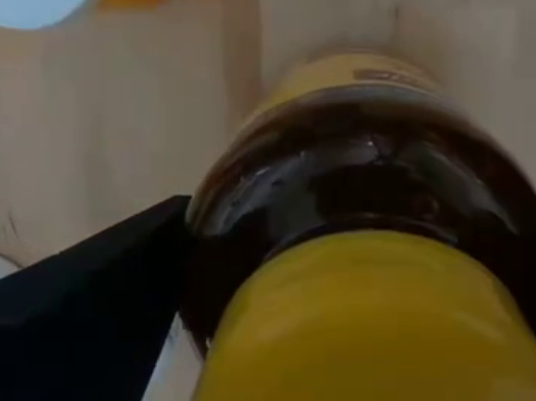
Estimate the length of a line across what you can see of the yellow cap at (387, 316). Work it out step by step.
Actual span ~ 3.9 cm
Opposite edges: (224, 316), (520, 316)
Apparent span = 520 - 224 = 296 px
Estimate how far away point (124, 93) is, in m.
0.189
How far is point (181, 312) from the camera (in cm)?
9.1
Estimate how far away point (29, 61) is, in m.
0.187
